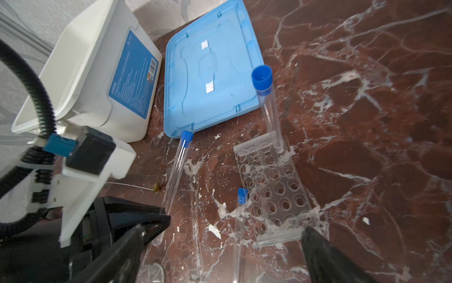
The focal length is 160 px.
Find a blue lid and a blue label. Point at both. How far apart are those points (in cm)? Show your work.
Blue lid: at (214, 55), depth ≈ 39.6 cm
Blue label: at (134, 80), depth ≈ 38.6 cm
Difference across the image ≈ 20.3 cm
Depth difference = 39.6 − 38.6 = 1.0 cm
Distance = √(difference across the image² + depth difference²) = √(20.3² + 1.0²) = 20.3 cm
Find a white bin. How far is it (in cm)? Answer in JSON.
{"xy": [99, 75], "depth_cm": 30.8}
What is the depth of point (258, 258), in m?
0.223
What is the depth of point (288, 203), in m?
0.228
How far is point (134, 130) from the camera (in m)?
0.382
